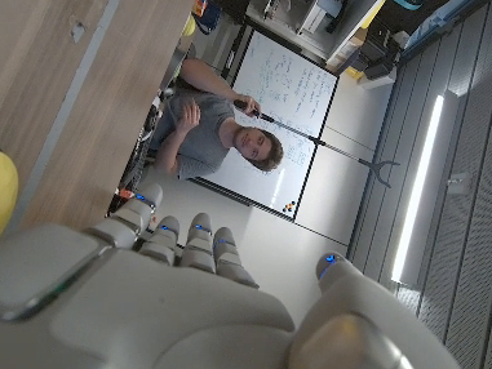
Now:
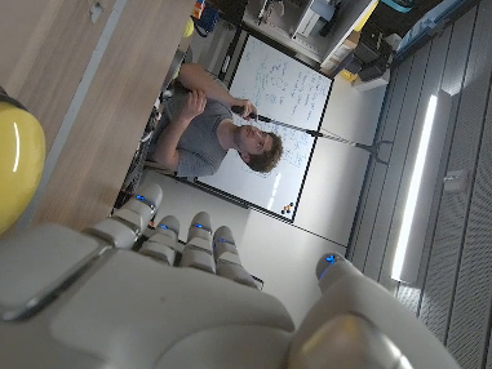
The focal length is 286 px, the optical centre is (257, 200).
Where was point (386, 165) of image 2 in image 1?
[390, 166]
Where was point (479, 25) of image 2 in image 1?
[490, 24]
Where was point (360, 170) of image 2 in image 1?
[364, 170]
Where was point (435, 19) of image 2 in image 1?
[445, 17]
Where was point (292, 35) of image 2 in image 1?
[298, 31]
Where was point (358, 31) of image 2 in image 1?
[365, 28]
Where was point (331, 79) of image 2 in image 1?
[336, 76]
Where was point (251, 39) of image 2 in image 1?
[256, 34]
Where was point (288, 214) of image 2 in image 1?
[290, 213]
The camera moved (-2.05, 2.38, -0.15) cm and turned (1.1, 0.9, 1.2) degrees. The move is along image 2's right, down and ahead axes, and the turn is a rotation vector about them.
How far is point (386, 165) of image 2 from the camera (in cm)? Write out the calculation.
In image 1: (390, 166)
Lens distortion: small
With the camera's turn undone = (390, 166) rotated by (-1.1, -0.9, -1.2) degrees = (384, 169)
Disparity in y = 169 − 165 = 4 px, too small to triangulate
Depth ≈ 238.8 cm
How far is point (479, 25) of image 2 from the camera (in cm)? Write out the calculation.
In image 1: (490, 24)
Lens distortion: small, but non-square pixels can throw off triangulation
Depth ≈ 192.1 cm
